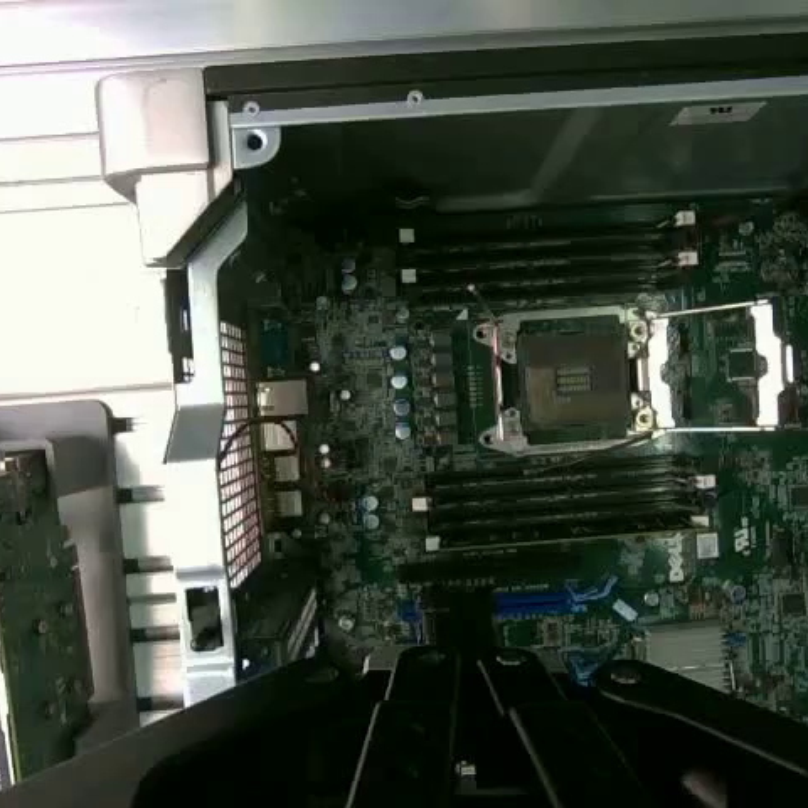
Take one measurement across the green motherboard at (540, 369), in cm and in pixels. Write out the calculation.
Physical size ~ 23.4 cm
Edge pixels: (536, 210), (549, 650)
Size in pixels = sqrt((549 - 536)**2 + (650 - 210)**2) = 440 px
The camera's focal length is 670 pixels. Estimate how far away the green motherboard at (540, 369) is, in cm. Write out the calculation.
Depth = focal length * physical size / size in pixels = 670 * 23.4 / 440 = 35.6 cm
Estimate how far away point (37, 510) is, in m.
0.32
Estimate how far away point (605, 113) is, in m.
0.24
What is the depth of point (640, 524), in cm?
35.0
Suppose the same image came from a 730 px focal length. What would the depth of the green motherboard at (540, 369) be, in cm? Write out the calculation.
Depth = focal length * physical size / size in pixels = 730 * 23.4 / 440 = 38.8 cm
